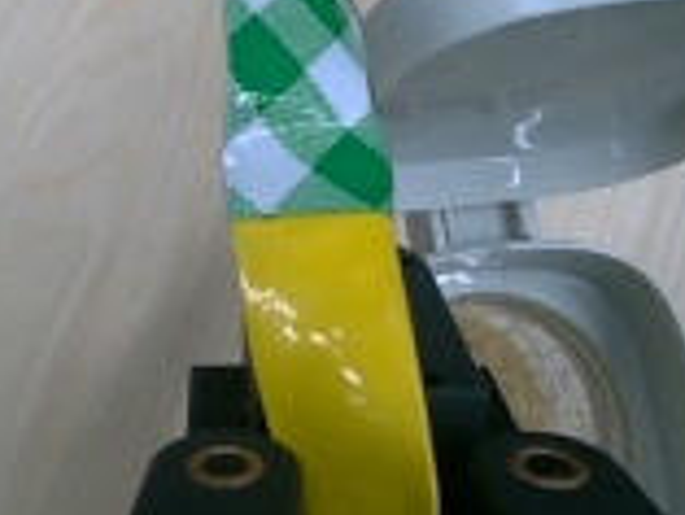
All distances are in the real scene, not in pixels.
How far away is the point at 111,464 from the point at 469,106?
0.504ft

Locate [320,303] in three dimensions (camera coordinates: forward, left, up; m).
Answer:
(0.084, 0.002, -0.004)

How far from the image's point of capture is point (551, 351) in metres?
0.210

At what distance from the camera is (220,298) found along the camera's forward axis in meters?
0.280

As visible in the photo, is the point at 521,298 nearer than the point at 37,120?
Yes

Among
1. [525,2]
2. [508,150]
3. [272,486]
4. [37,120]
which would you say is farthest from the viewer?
[37,120]

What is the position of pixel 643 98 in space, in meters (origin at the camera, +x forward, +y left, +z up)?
(0.173, -0.052, 0.028)

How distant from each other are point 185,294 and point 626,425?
12.9 centimetres

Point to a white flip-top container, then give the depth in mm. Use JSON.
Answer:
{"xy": [613, 368], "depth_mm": 208}

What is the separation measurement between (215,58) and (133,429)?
0.117 meters

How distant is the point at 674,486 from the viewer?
0.647ft

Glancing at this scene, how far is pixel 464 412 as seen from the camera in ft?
0.281

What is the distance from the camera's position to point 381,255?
86 mm

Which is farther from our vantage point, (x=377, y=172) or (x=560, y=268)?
(x=560, y=268)

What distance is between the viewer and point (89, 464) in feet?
0.858

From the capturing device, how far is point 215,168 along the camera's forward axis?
288 mm

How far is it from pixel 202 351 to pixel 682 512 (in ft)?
0.450

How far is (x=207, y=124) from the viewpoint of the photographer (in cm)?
29.0
